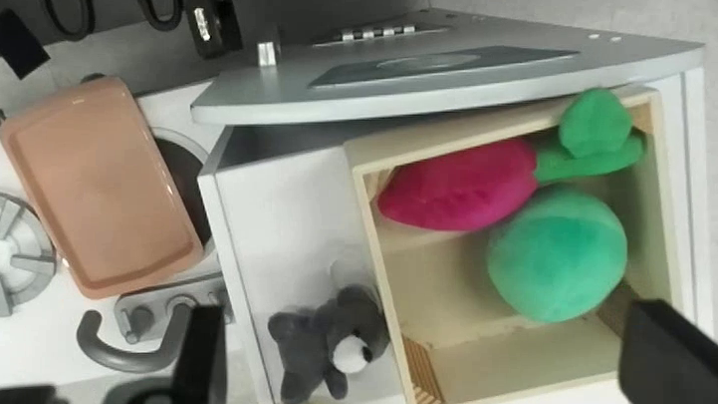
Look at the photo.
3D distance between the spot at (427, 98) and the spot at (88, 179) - 54.2 cm.
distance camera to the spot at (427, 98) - 32.6 cm.
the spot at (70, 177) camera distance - 76.2 cm.
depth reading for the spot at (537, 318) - 35.9 cm.
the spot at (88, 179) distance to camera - 76.4 cm.
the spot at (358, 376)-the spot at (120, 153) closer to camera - The spot at (358, 376).
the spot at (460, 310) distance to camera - 41.1 cm.
